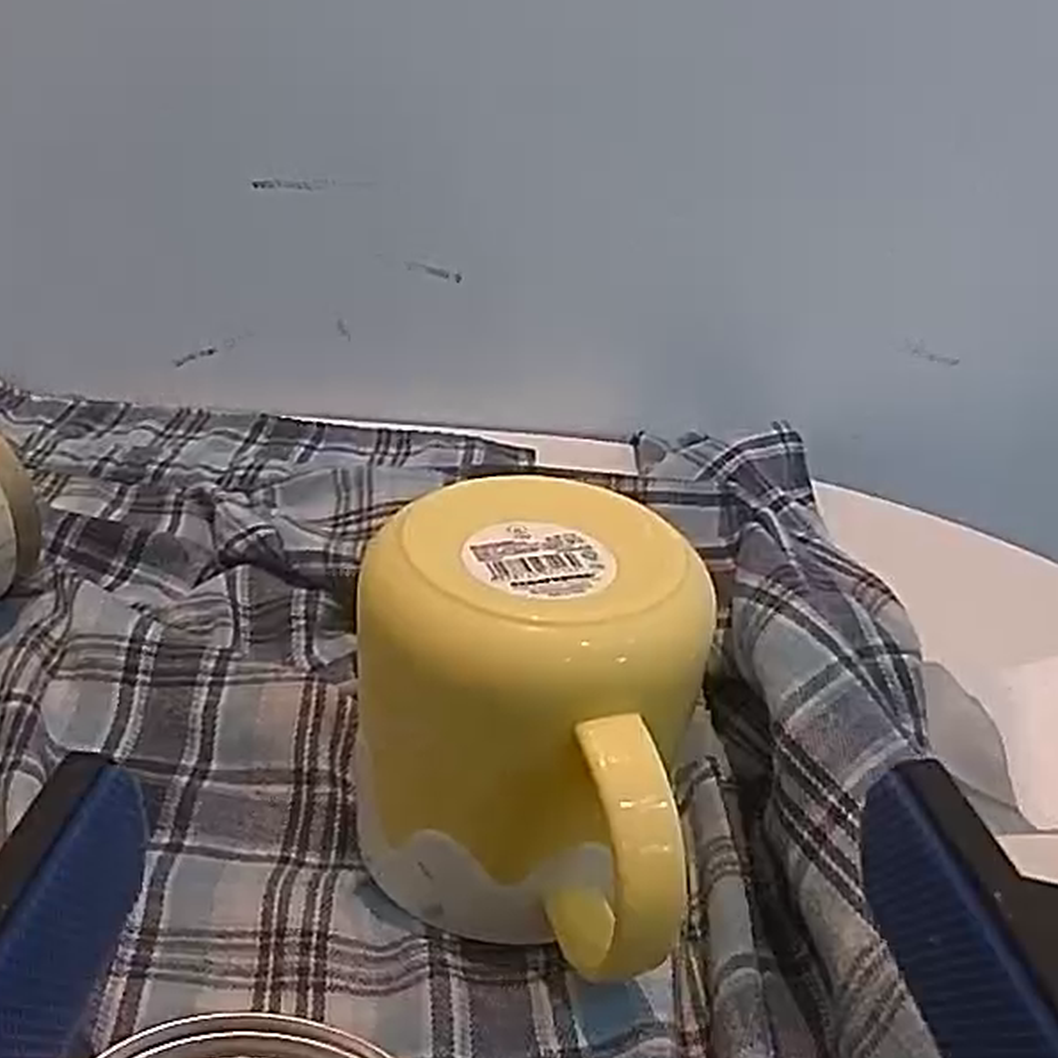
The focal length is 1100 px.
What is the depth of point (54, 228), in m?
0.48
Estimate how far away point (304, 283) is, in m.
0.50
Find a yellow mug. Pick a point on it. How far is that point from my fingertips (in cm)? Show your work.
Where the fingertips would meet: pixel (502, 777), depth ≈ 12.9 cm
Yellow mug: pixel (530, 617), depth ≈ 22.4 cm
Forward = object depth − fingertip depth = 22.4 − 12.9 = 9.5 cm
Right of the fingertips ≈ 0.7 cm
Down from the fingertips ≈ -0.7 cm
Straight-line distance = √(forward² + right² + down²) = √(9.5² + 0.7² + (-0.7)²) = 9.6 cm
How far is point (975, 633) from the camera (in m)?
0.39
